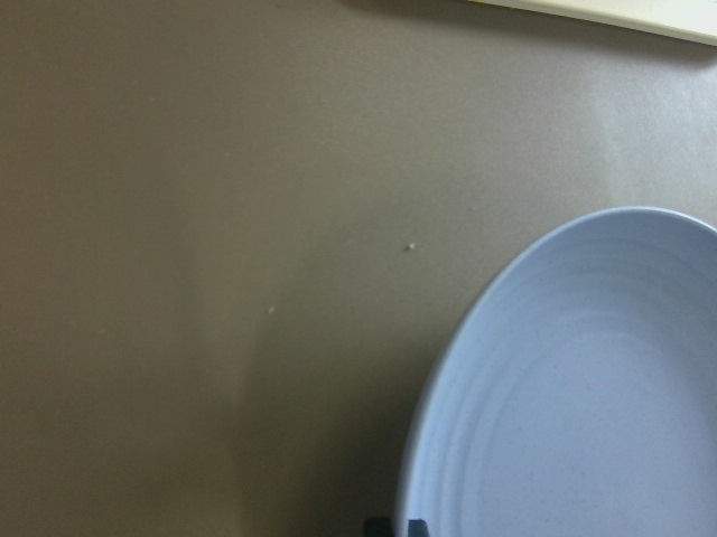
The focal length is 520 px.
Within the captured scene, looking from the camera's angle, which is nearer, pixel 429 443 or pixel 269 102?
pixel 429 443

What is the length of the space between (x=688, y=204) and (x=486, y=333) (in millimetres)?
187

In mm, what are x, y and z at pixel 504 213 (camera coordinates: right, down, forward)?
(67, -27, 240)

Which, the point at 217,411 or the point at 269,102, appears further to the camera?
the point at 269,102

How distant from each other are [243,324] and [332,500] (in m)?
0.071

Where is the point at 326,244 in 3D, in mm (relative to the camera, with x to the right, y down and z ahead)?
(-13, -11, 204)

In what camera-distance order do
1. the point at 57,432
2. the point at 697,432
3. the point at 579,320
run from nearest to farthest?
1. the point at 57,432
2. the point at 579,320
3. the point at 697,432

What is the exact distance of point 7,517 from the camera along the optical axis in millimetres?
152

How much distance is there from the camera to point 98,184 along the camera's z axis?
0.581 ft

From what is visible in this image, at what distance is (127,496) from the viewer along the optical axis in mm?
165

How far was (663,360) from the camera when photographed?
222 millimetres

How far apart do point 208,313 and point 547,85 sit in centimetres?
20.1

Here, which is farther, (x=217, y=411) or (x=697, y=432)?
(x=697, y=432)

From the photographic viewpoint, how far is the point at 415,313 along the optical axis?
0.214 metres

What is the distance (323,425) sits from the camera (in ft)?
0.630

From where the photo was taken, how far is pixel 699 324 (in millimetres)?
223

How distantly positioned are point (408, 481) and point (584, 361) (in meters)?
0.095

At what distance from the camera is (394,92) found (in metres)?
0.229

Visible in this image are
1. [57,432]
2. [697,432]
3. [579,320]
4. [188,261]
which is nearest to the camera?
[57,432]

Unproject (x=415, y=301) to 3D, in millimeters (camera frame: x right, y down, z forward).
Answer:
(23, 12, 215)

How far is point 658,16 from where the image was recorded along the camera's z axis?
1.002ft
